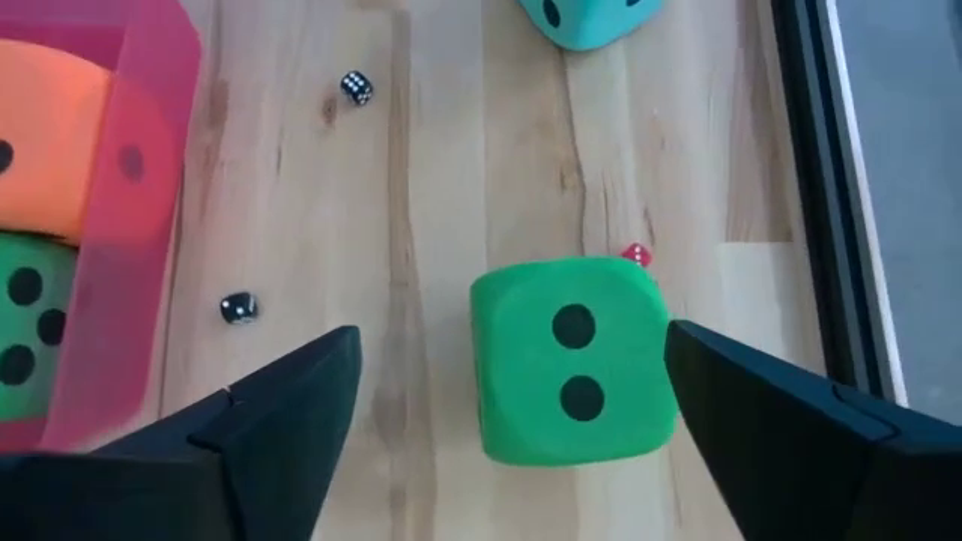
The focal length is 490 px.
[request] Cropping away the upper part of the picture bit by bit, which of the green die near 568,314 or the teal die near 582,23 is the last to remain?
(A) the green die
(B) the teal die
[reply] (A)
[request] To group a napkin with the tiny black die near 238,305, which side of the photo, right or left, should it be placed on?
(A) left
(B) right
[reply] (A)
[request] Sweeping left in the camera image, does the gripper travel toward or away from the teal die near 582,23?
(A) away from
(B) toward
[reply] (A)
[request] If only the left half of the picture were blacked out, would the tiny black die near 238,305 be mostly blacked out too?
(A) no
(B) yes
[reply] (B)
